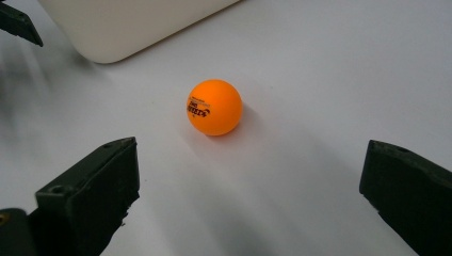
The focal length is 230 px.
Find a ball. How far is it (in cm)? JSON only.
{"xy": [214, 107], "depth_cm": 15.0}
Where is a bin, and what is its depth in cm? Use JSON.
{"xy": [123, 21], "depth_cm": 21.3}
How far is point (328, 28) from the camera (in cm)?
24.3
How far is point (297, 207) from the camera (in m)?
0.141
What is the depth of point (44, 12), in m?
0.327
